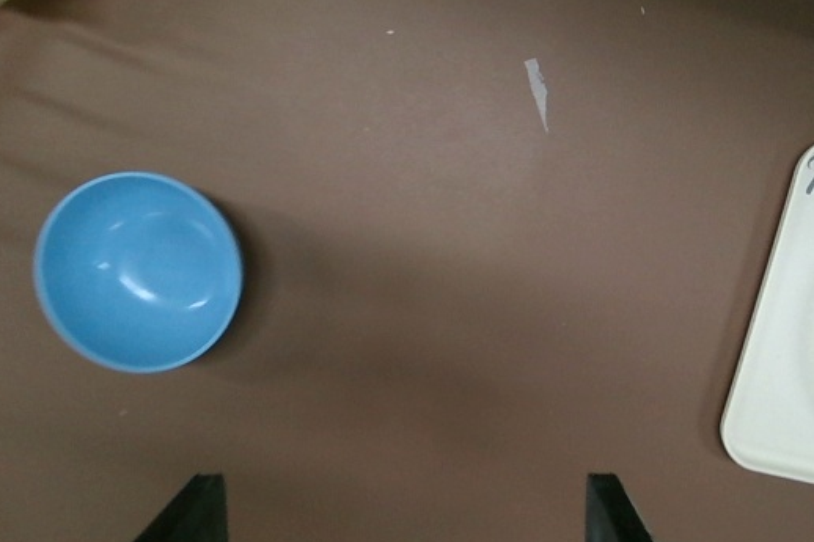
[request] What is the projected distance from the fingertips to the blue bowl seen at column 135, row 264 along the approach direction? Measure in mm. Answer in a sentence.
[reply] Only counting the approach direction, the blue bowl is forward of the fingertip plane by 278 mm.
[request] The blue bowl is on the left or the right of the end effector? Answer in a sentence.
[reply] To center on the blue bowl, the arm must translate left.
[request] What's the image-vertical offset of the blue bowl from the gripper's line in the wrist camera? Measure in mm. Answer in a sentence.
[reply] On the wrist cam picture, the blue bowl is away from where the fingers aim, vertically, by 32 mm up.
